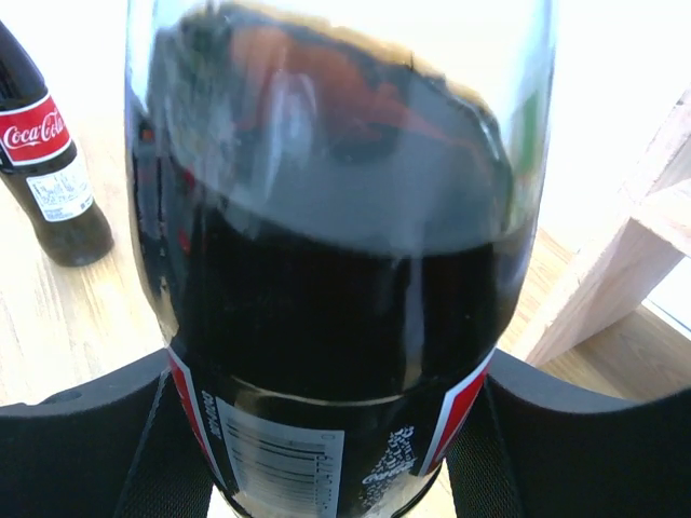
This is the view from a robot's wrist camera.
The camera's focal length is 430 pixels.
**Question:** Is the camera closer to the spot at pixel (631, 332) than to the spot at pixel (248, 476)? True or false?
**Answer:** false

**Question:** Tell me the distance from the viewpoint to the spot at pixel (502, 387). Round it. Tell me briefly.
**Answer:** The distance between the lens and the spot at pixel (502, 387) is 8 centimetres.

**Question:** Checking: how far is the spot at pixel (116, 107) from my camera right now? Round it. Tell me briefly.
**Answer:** Along the camera's viewing axis, the spot at pixel (116, 107) is 66 centimetres out.

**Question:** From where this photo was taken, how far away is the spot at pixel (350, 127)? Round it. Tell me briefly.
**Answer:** From the viewpoint of this photo, the spot at pixel (350, 127) is 5 centimetres away.

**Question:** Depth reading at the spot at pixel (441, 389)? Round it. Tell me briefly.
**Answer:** In camera coordinates, the spot at pixel (441, 389) has a depth of 7 centimetres.

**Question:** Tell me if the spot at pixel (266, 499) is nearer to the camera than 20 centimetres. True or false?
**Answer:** true

